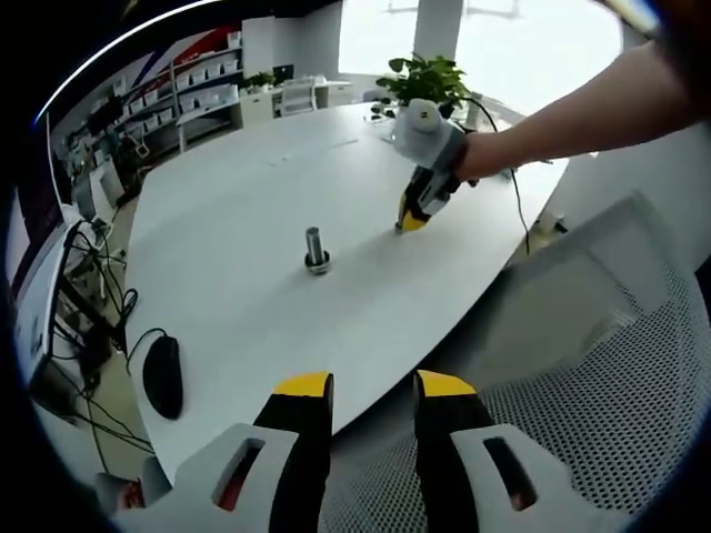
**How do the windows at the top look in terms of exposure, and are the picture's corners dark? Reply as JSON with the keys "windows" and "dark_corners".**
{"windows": "overexposed", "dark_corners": true}

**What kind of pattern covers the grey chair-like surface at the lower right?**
It has a mesh pattern of many small, closely spaced dots or holes.

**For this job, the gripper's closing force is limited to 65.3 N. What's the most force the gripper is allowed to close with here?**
The gripper's closing force is limited to 65.3 N.

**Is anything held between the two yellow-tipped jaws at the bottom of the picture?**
No, nothing

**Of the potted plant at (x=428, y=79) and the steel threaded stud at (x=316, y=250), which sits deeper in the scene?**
The potted plant.

